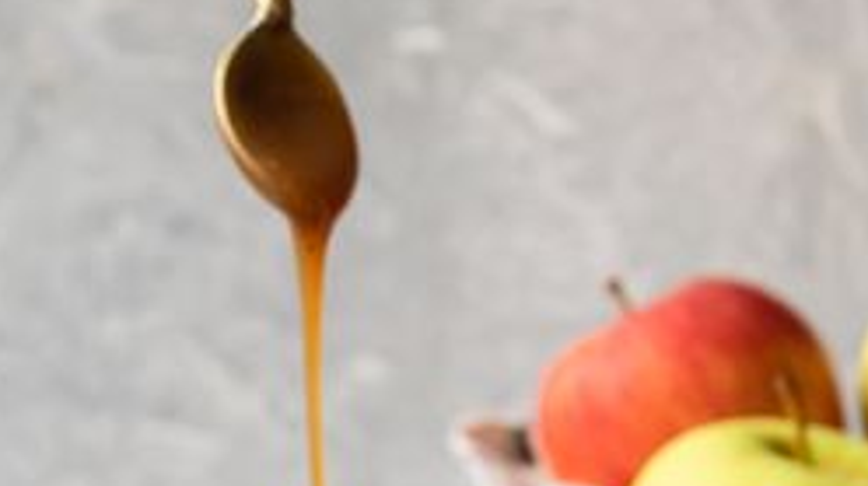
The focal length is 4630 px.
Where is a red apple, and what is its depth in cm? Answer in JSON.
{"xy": [677, 379], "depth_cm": 126.3}
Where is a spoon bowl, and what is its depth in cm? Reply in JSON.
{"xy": [288, 124], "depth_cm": 103.4}
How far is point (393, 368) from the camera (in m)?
1.530
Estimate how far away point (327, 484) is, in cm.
155.6
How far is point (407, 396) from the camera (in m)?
1.532
